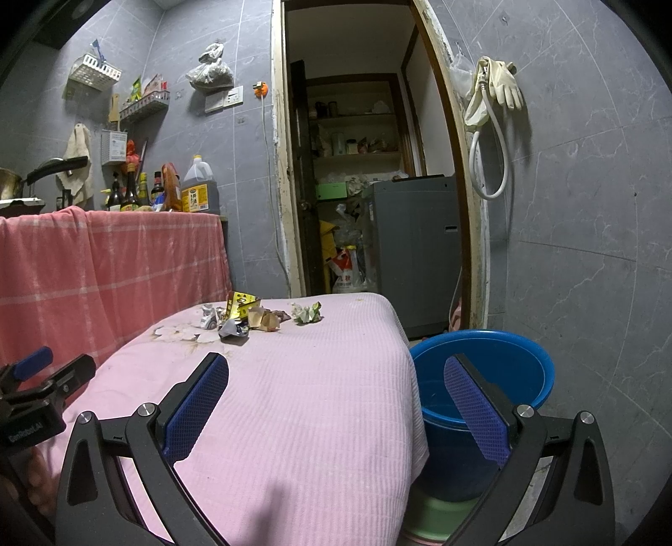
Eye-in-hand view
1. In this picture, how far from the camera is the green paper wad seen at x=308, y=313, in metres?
0.400
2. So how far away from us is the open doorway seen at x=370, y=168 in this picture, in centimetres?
205.1
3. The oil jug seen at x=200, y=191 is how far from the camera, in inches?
31.1
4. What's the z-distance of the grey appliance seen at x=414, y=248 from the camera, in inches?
49.1
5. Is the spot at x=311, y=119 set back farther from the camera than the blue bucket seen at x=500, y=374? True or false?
True
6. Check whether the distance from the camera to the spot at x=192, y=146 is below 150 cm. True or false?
True
